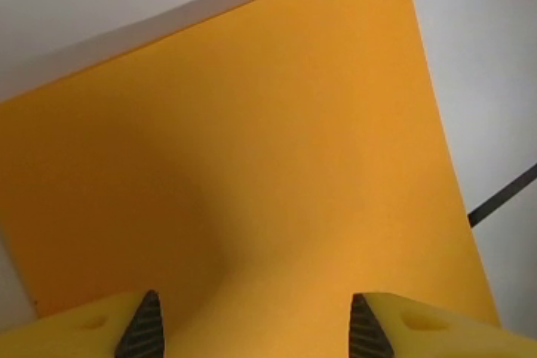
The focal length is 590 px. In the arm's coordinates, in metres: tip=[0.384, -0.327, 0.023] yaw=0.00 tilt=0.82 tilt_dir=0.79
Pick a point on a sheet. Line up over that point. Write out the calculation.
Sheet: pixel (249, 176)
Going straight down, the gripper lands at: (212, 302)
Gap right in the picture ~ 0.008 m
Gap up in the picture ~ 0.022 m
Picture right, in the arm's axes = (cos(yaw), sin(yaw)) = (cos(0.00), sin(0.00)) = (1.000, 0.000)
Picture up, in the arm's axes = (-sin(yaw), cos(yaw)) = (0.000, 1.000)
Move = gap right * picture right + gap up * picture up = 0.008 * (1.000, 0.000) + 0.022 * (0.000, 1.000) = (0.008, 0.022) m
Target = tip + move = (0.384, -0.327) + (0.008, 0.022) = (0.392, -0.305) m
Distance to move = sqrt(0.008**2 + 0.022**2) = 0.023 m
Already lined up (within 0.02 m)? 0.023 >= 0.02, so no
